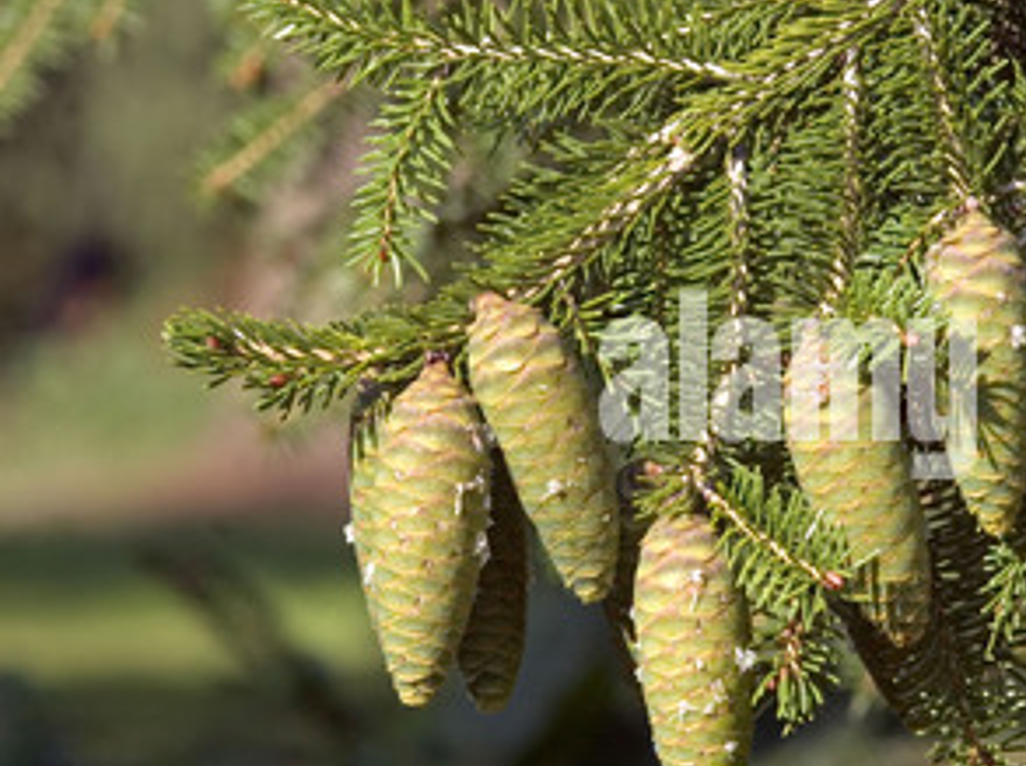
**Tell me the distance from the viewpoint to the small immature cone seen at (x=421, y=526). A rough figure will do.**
0.64 m

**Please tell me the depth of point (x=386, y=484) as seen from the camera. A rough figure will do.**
0.64 m

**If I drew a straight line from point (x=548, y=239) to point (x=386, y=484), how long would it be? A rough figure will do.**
0.07 m

